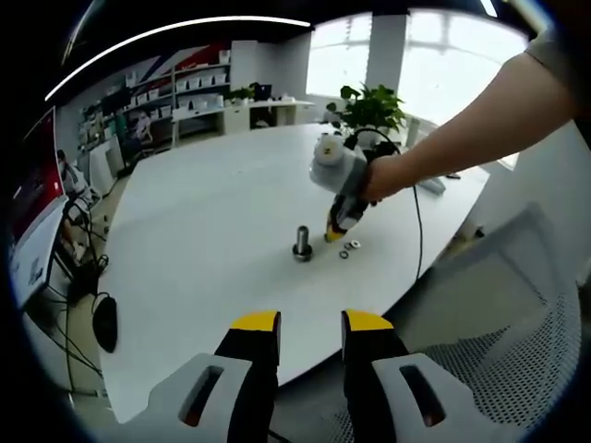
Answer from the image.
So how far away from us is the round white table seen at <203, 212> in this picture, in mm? 444 mm
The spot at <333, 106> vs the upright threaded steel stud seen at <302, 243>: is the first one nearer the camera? no
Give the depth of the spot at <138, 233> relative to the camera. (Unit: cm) 36.5 cm
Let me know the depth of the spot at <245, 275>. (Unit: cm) 32.1 cm
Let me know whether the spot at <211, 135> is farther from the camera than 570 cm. no
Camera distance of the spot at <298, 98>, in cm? 394.3 cm
